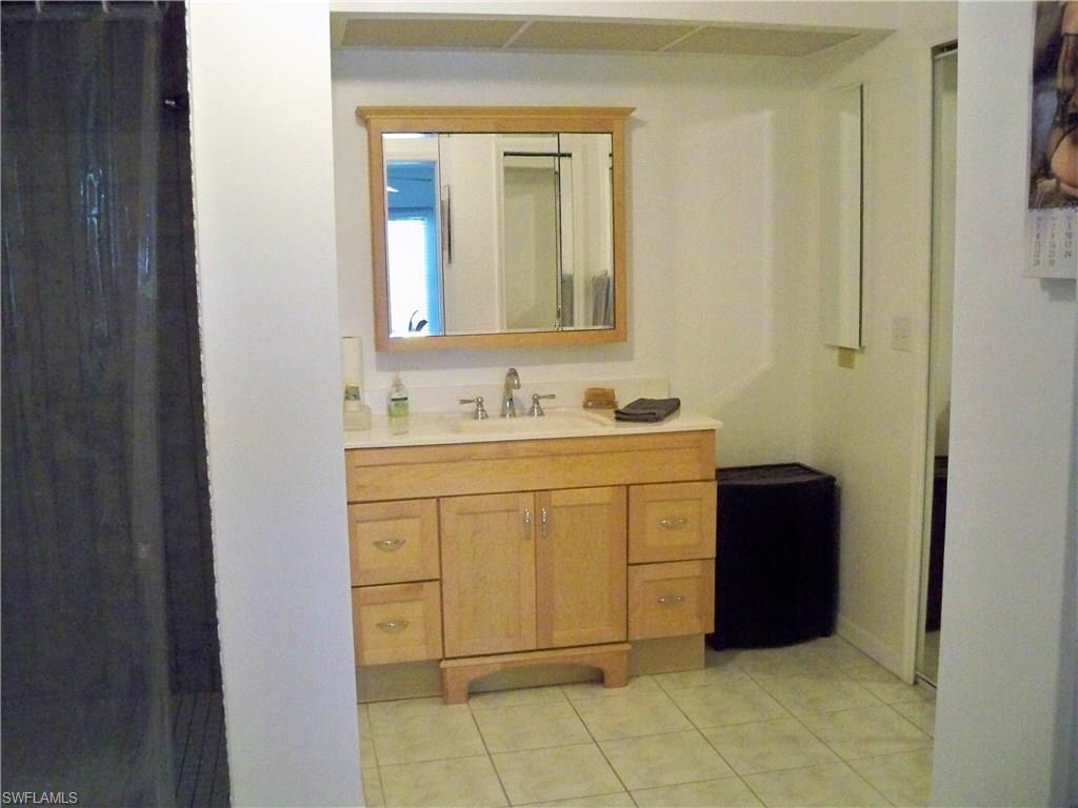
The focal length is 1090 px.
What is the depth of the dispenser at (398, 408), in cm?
342.1
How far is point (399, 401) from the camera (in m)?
3.40
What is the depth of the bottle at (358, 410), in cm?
357.5
